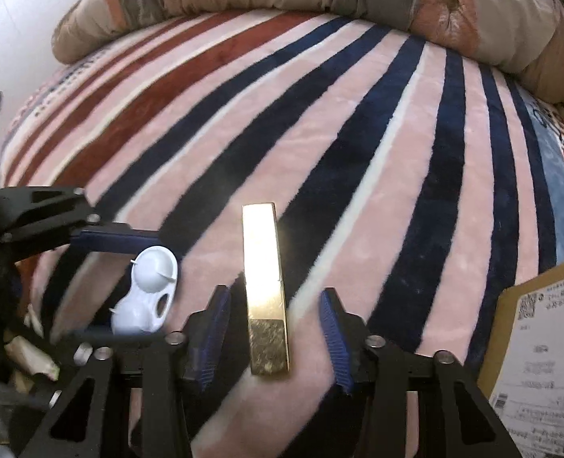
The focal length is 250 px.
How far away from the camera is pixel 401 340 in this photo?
109 millimetres

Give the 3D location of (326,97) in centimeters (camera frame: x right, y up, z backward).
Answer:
(4.1, 11.9, -19.8)

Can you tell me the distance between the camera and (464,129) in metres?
0.18

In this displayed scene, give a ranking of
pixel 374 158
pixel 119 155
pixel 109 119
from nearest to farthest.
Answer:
1. pixel 374 158
2. pixel 119 155
3. pixel 109 119

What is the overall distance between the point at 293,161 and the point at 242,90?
111mm

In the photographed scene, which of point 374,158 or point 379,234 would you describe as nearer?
point 379,234

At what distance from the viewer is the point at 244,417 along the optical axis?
96 mm

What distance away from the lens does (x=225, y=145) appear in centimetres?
17.5

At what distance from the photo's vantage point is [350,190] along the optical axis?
5.93 inches

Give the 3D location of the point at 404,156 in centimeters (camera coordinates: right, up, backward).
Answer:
(9.1, 5.3, -16.1)

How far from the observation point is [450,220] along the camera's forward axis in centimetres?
13.6

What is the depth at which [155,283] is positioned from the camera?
11.9 cm

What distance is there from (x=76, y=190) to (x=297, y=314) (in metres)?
0.16

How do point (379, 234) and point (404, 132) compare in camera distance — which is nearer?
point (379, 234)

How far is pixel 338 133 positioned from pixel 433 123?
0.321 ft

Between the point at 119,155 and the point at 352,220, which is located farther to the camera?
the point at 119,155

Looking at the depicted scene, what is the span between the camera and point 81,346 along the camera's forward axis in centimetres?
6.9

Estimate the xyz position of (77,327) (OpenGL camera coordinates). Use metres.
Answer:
(-0.142, -0.069, -0.117)

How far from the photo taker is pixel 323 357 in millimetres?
110

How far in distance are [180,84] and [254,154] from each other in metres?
0.16

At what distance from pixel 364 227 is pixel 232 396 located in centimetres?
11.7

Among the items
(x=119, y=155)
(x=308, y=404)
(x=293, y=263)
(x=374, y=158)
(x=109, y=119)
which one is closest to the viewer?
(x=308, y=404)

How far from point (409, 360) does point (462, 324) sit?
7.1 centimetres
